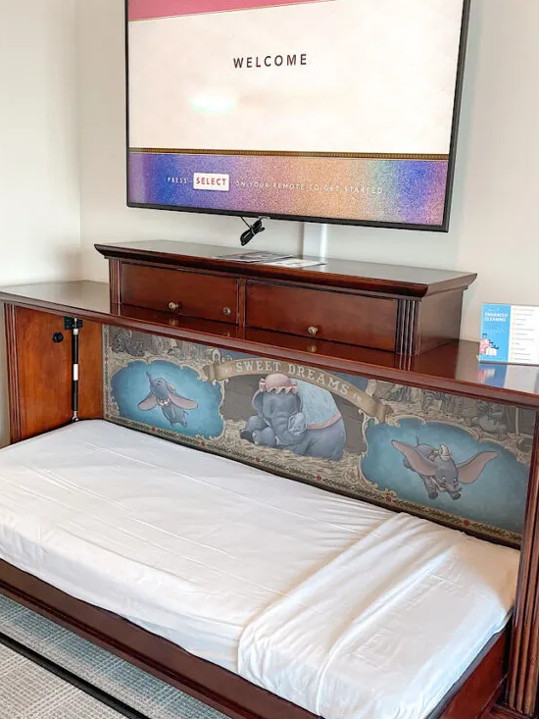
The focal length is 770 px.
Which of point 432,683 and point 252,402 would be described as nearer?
point 432,683

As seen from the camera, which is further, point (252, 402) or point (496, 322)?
point (252, 402)

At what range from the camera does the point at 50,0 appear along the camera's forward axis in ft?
9.76

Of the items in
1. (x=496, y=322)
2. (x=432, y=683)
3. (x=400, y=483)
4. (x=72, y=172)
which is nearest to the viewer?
(x=432, y=683)

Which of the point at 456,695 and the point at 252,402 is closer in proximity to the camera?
the point at 456,695

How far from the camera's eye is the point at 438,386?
1821mm

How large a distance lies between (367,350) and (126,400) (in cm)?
140

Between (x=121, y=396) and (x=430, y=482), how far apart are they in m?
1.40

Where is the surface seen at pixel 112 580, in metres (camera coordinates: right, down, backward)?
(-0.40, 0.57, -1.98)

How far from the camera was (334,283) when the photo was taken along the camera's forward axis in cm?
207

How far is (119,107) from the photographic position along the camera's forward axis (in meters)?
2.98

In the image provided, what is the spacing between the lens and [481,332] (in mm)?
2006

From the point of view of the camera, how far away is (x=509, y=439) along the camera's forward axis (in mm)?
2156

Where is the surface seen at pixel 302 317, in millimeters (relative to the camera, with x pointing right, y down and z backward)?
(93, -119, -2165)

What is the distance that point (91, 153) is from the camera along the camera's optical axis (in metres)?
3.13

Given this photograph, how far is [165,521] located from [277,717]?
2.31 ft

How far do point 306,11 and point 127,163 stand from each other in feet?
2.83

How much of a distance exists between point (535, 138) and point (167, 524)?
148 cm

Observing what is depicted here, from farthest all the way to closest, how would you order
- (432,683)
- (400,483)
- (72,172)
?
(72,172)
(400,483)
(432,683)

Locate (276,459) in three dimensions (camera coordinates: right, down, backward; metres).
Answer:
(0.03, 0.35, -2.68)

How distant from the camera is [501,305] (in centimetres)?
202

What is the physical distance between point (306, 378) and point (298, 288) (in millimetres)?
456

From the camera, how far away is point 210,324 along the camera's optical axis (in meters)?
2.35
